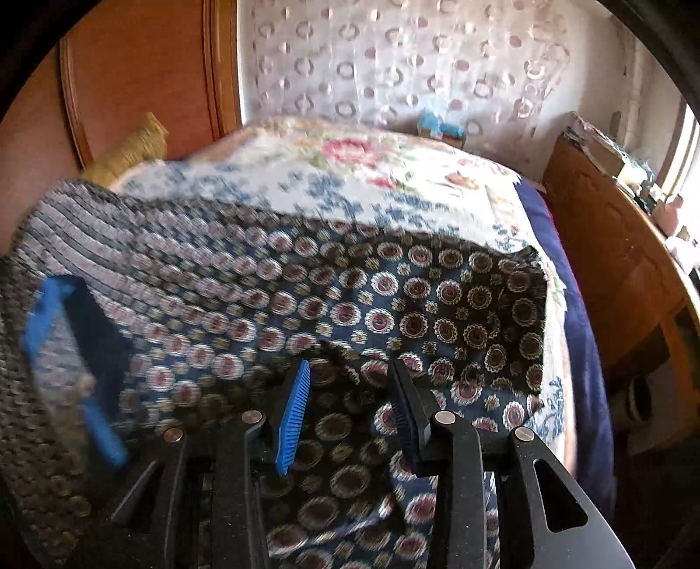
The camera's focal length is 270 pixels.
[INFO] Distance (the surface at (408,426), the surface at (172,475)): 7 cm
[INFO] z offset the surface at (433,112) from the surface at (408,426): 141 cm
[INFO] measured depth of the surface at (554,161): 134 cm
